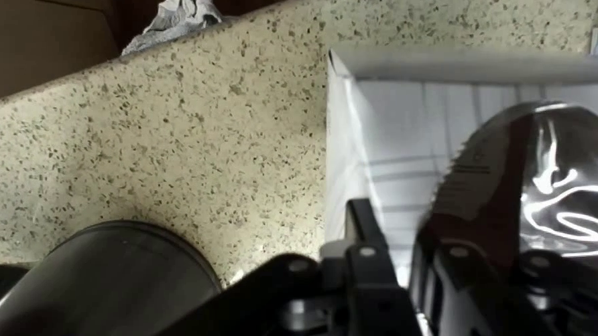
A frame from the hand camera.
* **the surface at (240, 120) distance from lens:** 356 mm
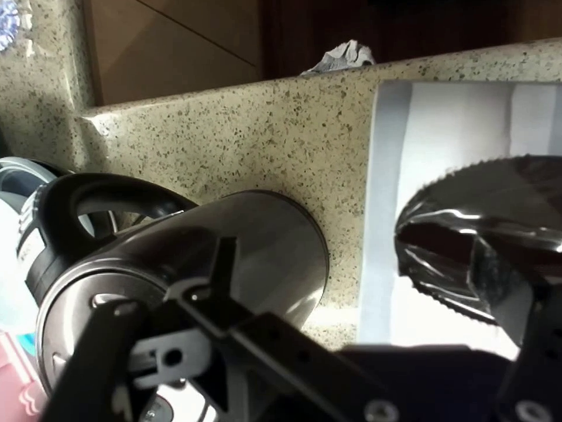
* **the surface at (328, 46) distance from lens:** 1244 mm
